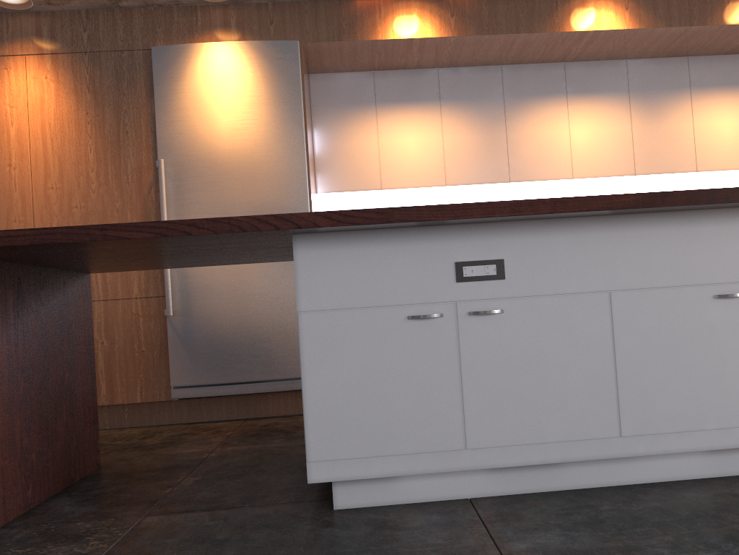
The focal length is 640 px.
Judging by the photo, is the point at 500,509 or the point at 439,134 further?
the point at 439,134

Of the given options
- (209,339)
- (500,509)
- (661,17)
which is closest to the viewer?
(500,509)

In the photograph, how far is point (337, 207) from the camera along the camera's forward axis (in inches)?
196

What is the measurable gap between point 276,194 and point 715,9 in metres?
3.25

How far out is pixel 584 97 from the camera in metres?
4.88

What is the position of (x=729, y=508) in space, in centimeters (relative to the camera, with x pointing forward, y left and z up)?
(187, -97, -63)

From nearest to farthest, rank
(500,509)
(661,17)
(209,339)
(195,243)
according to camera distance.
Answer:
(500,509) → (195,243) → (209,339) → (661,17)

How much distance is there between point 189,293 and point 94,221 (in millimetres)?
774

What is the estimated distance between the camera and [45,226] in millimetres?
4084

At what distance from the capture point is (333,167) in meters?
4.75

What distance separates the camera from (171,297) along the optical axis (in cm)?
403

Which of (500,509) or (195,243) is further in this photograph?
(195,243)

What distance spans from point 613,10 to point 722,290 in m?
2.93

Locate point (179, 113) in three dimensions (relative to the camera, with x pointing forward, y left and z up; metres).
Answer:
(4.10, 1.40, 1.14)

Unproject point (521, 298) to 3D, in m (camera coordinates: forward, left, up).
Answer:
(2.11, -0.41, -0.02)

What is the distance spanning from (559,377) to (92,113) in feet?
11.5

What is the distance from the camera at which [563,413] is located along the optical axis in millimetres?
2102

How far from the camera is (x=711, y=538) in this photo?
166 cm

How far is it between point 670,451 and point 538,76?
349 centimetres

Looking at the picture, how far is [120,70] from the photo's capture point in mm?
4143

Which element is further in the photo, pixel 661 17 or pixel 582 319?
pixel 661 17

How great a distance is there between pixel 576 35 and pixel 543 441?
10.8 ft

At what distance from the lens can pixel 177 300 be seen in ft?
13.4
